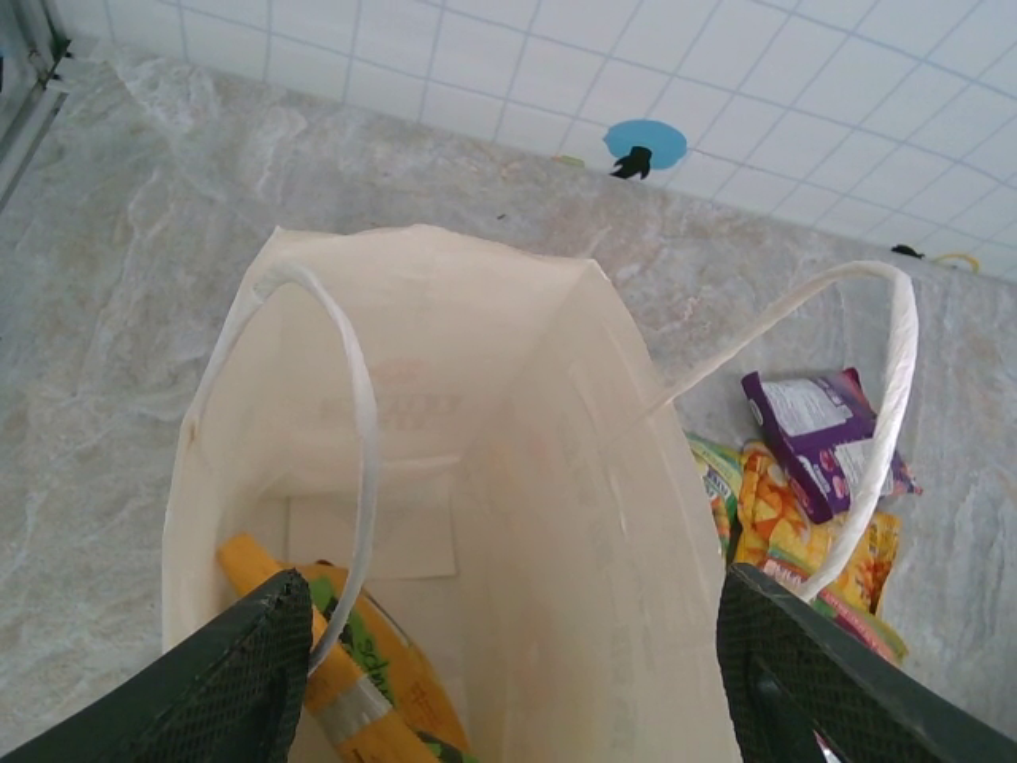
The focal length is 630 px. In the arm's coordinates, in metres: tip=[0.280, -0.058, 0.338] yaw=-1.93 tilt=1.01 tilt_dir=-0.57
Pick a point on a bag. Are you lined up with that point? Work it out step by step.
Bag: pixel (549, 565)
Where the gripper would land if lowered vertically: (376, 672)
Offset right in the image ~ 0.081 m
Offset up in the image ~ 0.050 m
Image right, in the arm's axes = (cos(yaw), sin(yaw)) = (cos(-1.93), sin(-1.93)) = (-0.352, -0.936)
Image up, in the arm's axes = (-sin(yaw), cos(yaw)) = (0.936, -0.352)
Move = offset right * image right + offset up * image up = 0.081 * (-0.352, -0.936) + 0.050 * (0.936, -0.352) = (0.018, -0.093) m
Goal = tip + move = (0.280, -0.058) + (0.018, -0.093) = (0.298, -0.151) m
Distance to move = sqrt(0.018**2 + (-0.093)**2) = 0.095 m
Lined up (within 0.02 m)? 0.095 >= 0.02, so no
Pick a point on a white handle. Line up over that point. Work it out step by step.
White handle: pixel (288, 271)
Where the gripper would land if lowered vertically: (376, 672)
Offset right in the image ~ -0.050 m
Offset up in the image ~ 0.106 m
Image right, in the arm's axes = (cos(yaw), sin(yaw)) = (cos(-1.93), sin(-1.93)) = (-0.352, -0.936)
Image up, in the arm's axes = (-sin(yaw), cos(yaw)) = (0.936, -0.352)
Move = offset right * image right + offset up * image up = -0.050 * (-0.352, -0.936) + 0.106 * (0.936, -0.352) = (0.117, 0.009) m
Goal = tip + move = (0.280, -0.058) + (0.117, 0.009) = (0.397, -0.049) m
Distance to move = sqrt(0.117**2 + 0.009**2) = 0.117 m
Lined up to begin with (within 0.02 m)? 0.117 >= 0.02, so no
